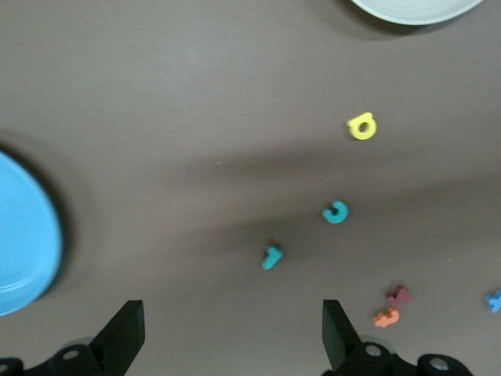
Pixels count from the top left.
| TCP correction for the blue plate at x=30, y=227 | Left: 22.4 centimeters, up: 1.1 centimeters |
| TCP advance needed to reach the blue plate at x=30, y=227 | 15.3 centimeters |
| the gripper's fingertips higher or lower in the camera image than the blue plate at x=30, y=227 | Lower |
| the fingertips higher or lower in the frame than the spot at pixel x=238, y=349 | Higher |
